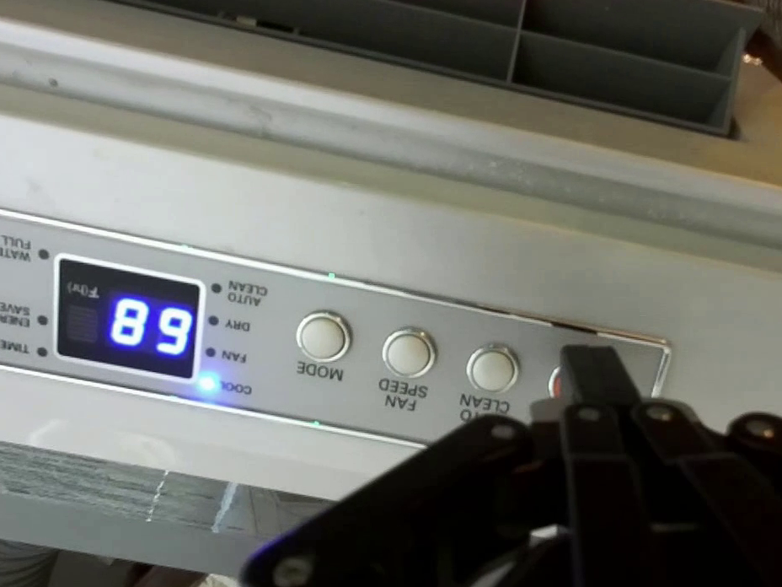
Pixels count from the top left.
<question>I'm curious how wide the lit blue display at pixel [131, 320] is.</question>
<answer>Approximately 4.1 cm</answer>
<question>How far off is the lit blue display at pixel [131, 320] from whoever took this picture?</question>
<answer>Approximately 18.1 cm</answer>
